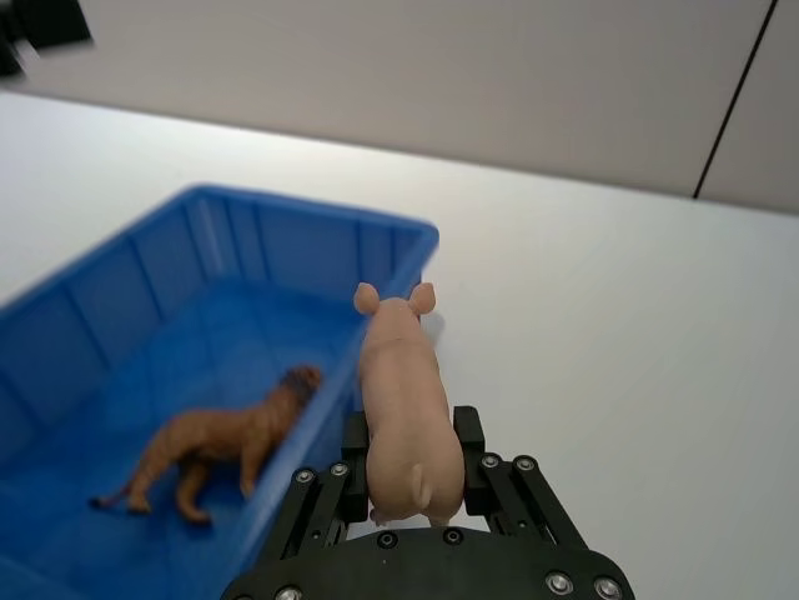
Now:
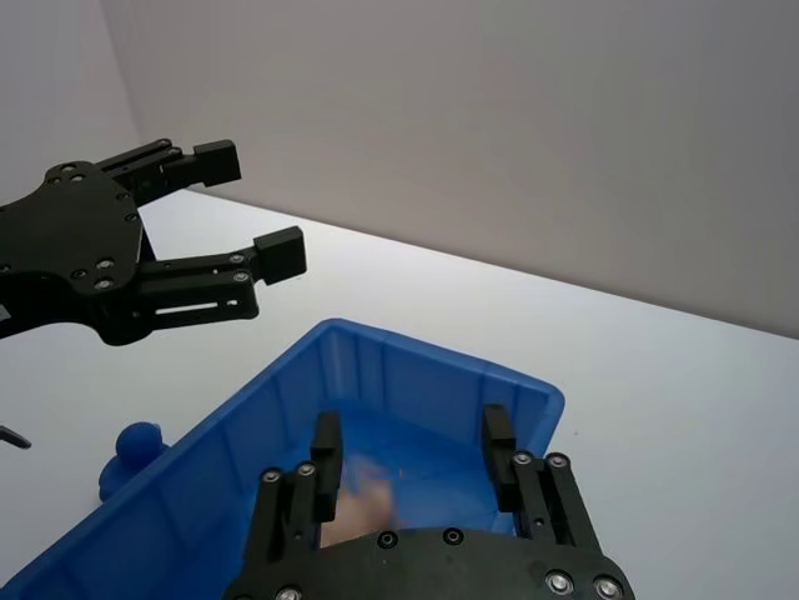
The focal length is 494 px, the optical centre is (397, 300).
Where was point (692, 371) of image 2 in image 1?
[577, 225]
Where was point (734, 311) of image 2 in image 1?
[618, 172]
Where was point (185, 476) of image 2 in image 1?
[25, 342]
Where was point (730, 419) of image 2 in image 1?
[609, 260]
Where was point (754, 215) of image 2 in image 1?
[629, 67]
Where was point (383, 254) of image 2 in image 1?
[274, 149]
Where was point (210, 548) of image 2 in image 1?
[74, 422]
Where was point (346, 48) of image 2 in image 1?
out of view
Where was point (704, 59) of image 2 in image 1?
out of view
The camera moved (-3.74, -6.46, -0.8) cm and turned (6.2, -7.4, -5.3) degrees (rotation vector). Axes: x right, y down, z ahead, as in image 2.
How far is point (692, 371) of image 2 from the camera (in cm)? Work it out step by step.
In image 1: (577, 225)
Lens distortion: small
With the camera's turn undone = (577, 225) rotated by (-6.2, 7.4, 5.3) degrees = (655, 297)
Parallax in y = 297 - 371 = -74 px
Pixels from centre = 297 - 300 = -3 px
Depth = (focal length × move down - pixels from centre × move ahead) / parallax = (494 × (-6.46) - (-3) × (-0.8)) / (-74) = (-3191.24 - 2.4) / (-74) = -3193.64 / (-74) = 43.2 cm
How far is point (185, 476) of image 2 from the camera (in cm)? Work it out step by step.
In image 1: (25, 342)
Lens distortion: small
With the camera's turn undone = (25, 342) rotated by (-6.2, 7.4, 5.3) degrees = (109, 361)
Parallax in y = 361 - 476 = -115 px
Pixels from centre = 361 - 300 = 61 px
Depth = (focal length × move down - pixels from centre × move ahead) / parallax = (494 × (-6.46) - 61 × (-0.8)) / (-115) = (-3191.24 - (-48.8)) / (-115) = -3142.44 / (-115) = 27.3 cm
